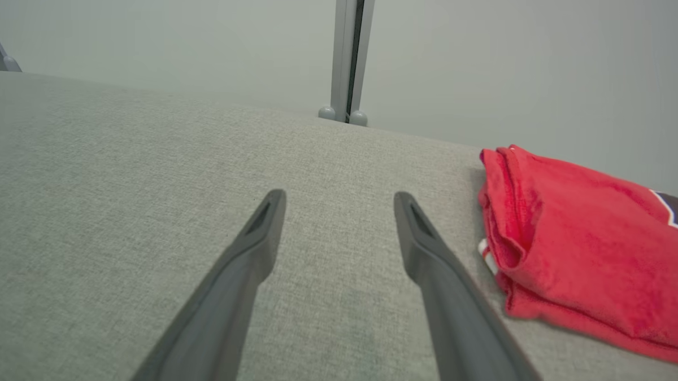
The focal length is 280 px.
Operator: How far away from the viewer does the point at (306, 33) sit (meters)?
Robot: The point at (306, 33) lies at roughly 0.508 meters from the camera.
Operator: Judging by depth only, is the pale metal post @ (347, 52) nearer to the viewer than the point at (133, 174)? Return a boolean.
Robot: False
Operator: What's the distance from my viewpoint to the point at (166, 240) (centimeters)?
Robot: From the lens, the point at (166, 240) is about 16.2 centimeters away.
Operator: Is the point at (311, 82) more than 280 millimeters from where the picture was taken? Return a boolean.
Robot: True
